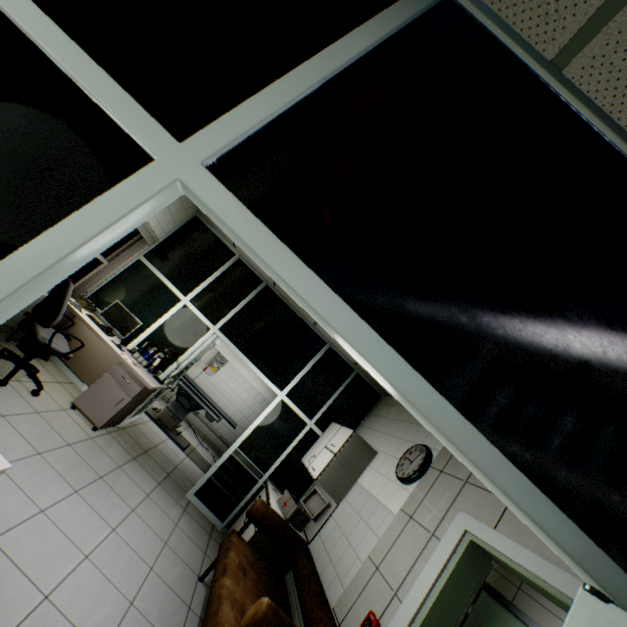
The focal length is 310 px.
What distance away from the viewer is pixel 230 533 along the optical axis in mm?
3412

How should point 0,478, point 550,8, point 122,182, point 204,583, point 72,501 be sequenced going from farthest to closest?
1. point 204,583
2. point 72,501
3. point 0,478
4. point 550,8
5. point 122,182

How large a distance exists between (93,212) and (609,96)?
1.67 m

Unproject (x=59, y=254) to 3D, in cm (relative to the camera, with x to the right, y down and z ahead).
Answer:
(-55, -13, 68)

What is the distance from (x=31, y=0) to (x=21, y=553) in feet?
9.68

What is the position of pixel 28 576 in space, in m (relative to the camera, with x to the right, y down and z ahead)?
(-1.80, 1.67, 1.99)

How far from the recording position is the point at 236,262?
5.72m

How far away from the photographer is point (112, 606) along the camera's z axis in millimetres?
2275

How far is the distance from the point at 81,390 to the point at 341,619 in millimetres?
4563

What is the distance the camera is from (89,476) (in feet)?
10.7

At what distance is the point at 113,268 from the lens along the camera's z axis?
5.16 m

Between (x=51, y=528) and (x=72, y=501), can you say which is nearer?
(x=51, y=528)

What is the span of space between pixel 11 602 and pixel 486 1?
372 cm

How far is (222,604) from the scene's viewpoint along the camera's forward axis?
2275 millimetres

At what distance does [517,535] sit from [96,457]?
417cm

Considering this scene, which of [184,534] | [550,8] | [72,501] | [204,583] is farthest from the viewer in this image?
[184,534]

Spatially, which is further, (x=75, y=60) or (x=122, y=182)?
(x=75, y=60)

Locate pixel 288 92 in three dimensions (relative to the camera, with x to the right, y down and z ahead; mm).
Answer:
(-71, -629, 893)

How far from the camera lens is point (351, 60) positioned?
97cm

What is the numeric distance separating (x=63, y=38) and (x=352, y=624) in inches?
140

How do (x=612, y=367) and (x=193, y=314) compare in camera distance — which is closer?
(x=612, y=367)

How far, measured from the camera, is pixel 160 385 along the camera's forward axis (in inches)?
184

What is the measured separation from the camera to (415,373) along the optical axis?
2.51 feet
